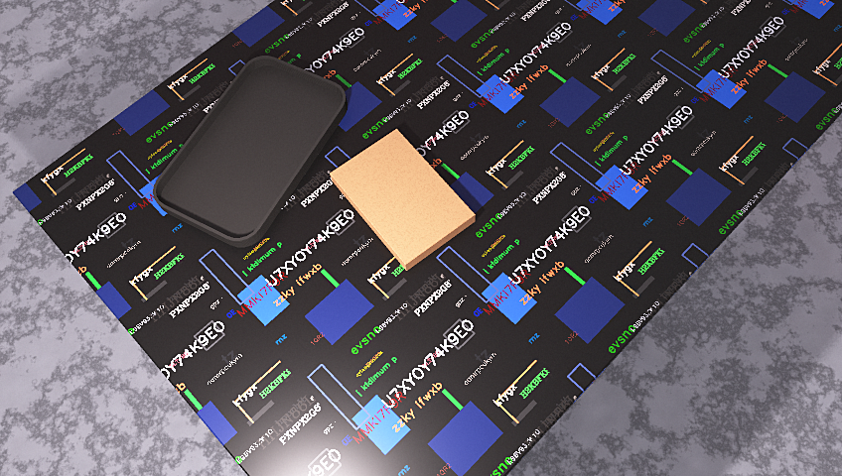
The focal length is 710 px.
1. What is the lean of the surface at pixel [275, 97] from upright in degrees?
90
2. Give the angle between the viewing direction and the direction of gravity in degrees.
25
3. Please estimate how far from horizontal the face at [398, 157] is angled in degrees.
0
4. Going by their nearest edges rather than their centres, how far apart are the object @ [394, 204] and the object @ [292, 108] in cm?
4.0
